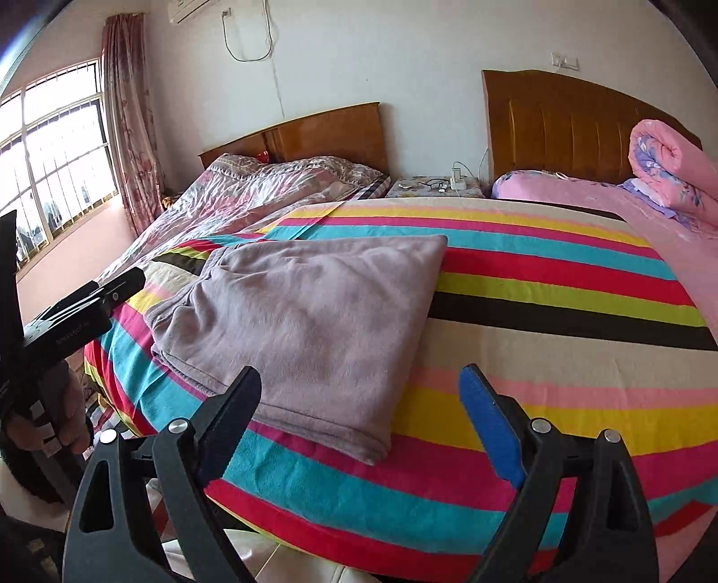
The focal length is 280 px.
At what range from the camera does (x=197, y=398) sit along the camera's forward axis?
0.804 ft

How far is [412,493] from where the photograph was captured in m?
0.150

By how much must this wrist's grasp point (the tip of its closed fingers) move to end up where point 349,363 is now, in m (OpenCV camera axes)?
(-0.010, 0.013, 0.075)

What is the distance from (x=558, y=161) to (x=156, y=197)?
110.02 inches

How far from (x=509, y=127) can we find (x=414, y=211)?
1.140 metres

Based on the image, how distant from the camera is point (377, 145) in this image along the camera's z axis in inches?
58.35

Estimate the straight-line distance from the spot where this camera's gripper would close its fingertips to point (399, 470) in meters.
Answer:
0.097

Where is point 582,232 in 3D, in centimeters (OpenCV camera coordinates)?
(39.6, -11.5, 36.9)

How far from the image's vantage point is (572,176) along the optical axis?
1056 millimetres

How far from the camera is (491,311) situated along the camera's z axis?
0.887ft

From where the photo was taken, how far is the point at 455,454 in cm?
16.6

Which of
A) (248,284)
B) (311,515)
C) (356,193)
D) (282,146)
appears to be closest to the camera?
(311,515)

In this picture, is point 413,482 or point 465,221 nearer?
point 413,482

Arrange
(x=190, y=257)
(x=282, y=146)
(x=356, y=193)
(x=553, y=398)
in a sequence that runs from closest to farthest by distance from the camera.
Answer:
(x=553, y=398) < (x=190, y=257) < (x=356, y=193) < (x=282, y=146)

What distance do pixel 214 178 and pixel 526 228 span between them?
186.0 centimetres

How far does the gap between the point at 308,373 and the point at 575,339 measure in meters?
0.255

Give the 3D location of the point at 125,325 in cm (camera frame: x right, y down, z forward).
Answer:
(-42.9, 5.2, 36.5)

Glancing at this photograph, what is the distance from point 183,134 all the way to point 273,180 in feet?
4.449

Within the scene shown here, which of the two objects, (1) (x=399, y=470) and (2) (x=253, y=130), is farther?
(2) (x=253, y=130)

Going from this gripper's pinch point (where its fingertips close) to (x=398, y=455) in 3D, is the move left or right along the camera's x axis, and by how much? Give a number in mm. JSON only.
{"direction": "right", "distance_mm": 25}

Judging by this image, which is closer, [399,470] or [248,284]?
[399,470]

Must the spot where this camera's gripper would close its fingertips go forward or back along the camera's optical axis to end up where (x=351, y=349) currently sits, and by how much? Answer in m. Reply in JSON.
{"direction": "forward", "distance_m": 0.084}

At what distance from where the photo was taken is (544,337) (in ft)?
0.745

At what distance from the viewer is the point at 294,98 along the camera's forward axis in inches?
56.48

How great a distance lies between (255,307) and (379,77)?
1624mm

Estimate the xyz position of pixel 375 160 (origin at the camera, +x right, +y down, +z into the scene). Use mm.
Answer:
(84, -829, 1540)

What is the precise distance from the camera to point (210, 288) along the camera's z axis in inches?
11.79
